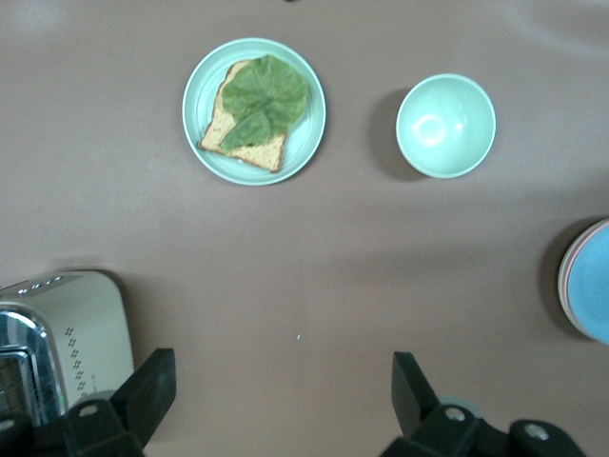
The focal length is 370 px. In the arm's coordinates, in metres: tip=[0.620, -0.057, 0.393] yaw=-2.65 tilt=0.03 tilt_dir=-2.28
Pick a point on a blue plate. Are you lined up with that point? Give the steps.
Blue plate: at (305, 133)
Spot straight below the gripper: (294, 253)
Error right in the picture: about 0.020 m
Error up in the picture: about 0.174 m
Picture right, in the arm's axes = (cos(yaw), sin(yaw)) = (cos(-2.65), sin(-2.65)) = (-0.882, -0.472)
Picture up, in the arm's axes = (-sin(yaw), cos(yaw)) = (0.472, -0.882)
Move = error right * picture right + error up * picture up = 0.020 * (-0.882, -0.472) + 0.174 * (0.472, -0.882) = (0.064, -0.163) m
Goal = tip + move = (0.620, -0.057) + (0.064, -0.163) = (0.684, -0.220) m
Length of the move = sqrt(0.064^2 + (-0.163)^2) = 0.175 m
Lined up (within 0.02 m)? 0.175 >= 0.02, so no
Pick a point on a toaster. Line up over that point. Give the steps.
Toaster: at (67, 354)
Spot straight below the gripper: (294, 253)
Error right in the picture: about -0.252 m
Error up in the picture: about -0.086 m
Picture right, in the arm's axes = (cos(yaw), sin(yaw)) = (cos(-2.65), sin(-2.65)) = (-0.882, -0.472)
Picture up, in the arm's axes = (-sin(yaw), cos(yaw)) = (0.472, -0.882)
Move = error right * picture right + error up * picture up = -0.252 * (-0.882, -0.472) + (-0.086) * (0.472, -0.882) = (0.182, 0.195) m
Goal = tip + move = (0.620, -0.057) + (0.182, 0.195) = (0.802, 0.138) m
Length of the move = sqrt(0.182^2 + 0.195^2) = 0.267 m
Lined up before moving (within 0.02 m)? 0.267 >= 0.02, so no
